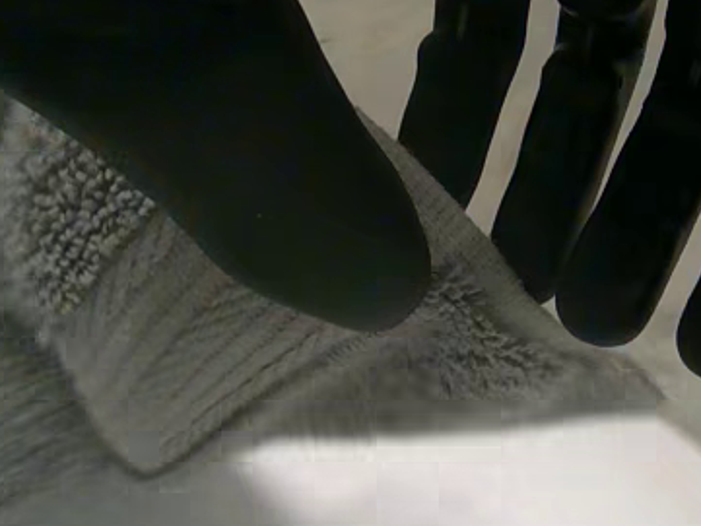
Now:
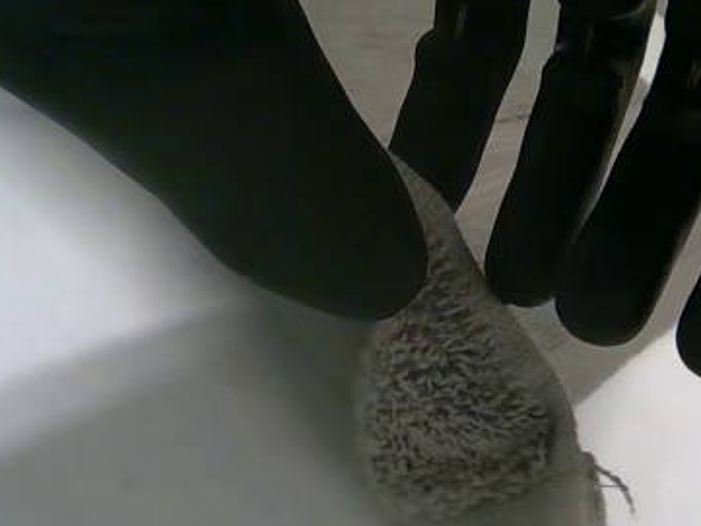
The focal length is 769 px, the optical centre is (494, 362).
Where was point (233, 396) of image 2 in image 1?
out of view
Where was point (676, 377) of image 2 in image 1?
out of view
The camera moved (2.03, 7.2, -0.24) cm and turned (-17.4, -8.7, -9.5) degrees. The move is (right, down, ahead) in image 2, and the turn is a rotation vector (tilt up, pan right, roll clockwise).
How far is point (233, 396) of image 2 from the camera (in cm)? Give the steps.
Match in image 1: out of view, so can't triangulate
Depth by eye ≈ 17.0 cm
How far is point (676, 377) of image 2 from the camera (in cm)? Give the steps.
Match in image 1: out of view, so can't triangulate
Depth by eye ≈ 27.8 cm
